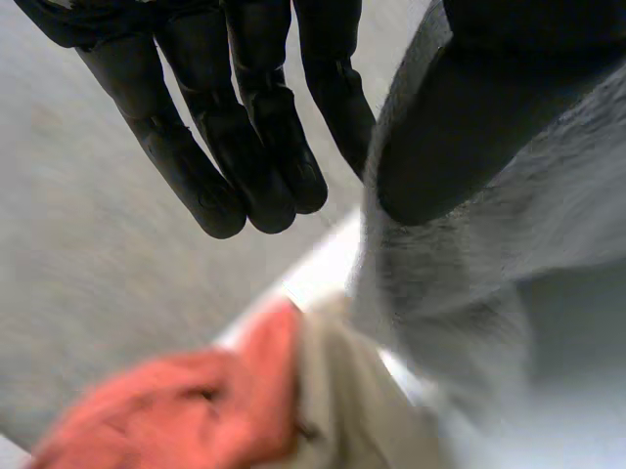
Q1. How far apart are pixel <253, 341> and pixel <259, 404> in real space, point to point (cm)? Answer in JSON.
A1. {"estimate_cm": 4.9}

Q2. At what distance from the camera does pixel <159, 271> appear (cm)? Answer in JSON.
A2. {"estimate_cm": 60.4}

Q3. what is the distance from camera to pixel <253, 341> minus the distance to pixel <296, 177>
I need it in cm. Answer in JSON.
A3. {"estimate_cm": 15.9}

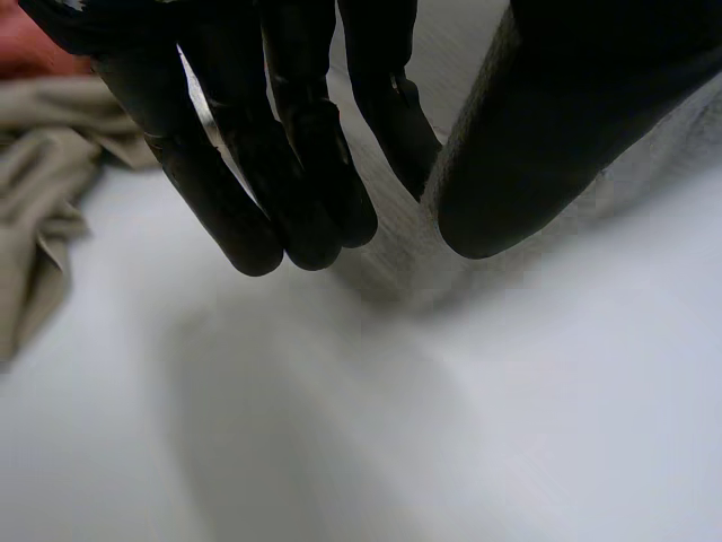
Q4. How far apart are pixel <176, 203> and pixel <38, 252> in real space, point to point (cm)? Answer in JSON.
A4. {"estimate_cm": 7.1}

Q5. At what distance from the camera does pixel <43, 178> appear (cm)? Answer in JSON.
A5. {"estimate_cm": 23.4}

